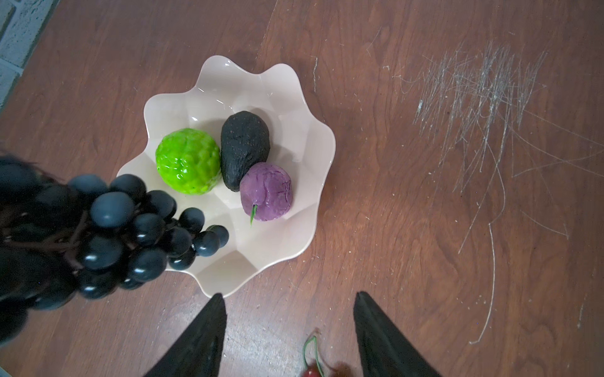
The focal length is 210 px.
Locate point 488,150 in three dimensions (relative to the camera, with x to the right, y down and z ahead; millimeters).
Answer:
(229, -36, 244)

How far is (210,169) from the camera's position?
9.61 inches

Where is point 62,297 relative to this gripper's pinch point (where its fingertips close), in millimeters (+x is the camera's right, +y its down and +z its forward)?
(-116, 5, 15)

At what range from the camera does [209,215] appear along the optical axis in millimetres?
280

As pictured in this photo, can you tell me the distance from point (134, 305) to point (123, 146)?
0.761ft

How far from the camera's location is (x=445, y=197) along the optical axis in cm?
24.3

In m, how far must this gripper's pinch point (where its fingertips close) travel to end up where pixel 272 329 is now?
0.192

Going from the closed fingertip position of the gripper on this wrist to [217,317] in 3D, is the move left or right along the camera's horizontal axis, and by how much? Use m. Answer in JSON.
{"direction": "left", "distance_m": 0.026}

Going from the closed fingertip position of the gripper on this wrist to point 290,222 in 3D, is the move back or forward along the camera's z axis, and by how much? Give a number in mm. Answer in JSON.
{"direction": "forward", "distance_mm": 139}

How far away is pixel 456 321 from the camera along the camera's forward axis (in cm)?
21.8

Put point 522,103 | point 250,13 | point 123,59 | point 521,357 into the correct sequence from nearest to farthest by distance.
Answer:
1. point 521,357
2. point 522,103
3. point 250,13
4. point 123,59

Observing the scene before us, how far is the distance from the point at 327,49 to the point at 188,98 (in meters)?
0.208

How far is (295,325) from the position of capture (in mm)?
246

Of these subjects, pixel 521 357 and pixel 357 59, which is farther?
pixel 357 59

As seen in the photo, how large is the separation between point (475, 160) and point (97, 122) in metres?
0.578

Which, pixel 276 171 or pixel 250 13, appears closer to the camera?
pixel 276 171

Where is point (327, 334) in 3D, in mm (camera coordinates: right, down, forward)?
(41, 159, 238)

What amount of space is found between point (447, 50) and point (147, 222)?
14.92 inches

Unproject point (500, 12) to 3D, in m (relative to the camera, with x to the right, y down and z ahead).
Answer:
(0.273, -0.207, 0.273)

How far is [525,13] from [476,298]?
0.332 metres

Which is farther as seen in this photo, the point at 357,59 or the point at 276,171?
the point at 357,59

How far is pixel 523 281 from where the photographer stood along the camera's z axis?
0.214 metres

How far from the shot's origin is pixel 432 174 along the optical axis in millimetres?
250

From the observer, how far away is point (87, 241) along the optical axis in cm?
11.7

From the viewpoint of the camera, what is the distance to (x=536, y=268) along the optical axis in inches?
8.43

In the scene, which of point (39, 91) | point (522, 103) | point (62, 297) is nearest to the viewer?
point (62, 297)

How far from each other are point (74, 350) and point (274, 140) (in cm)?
39.4
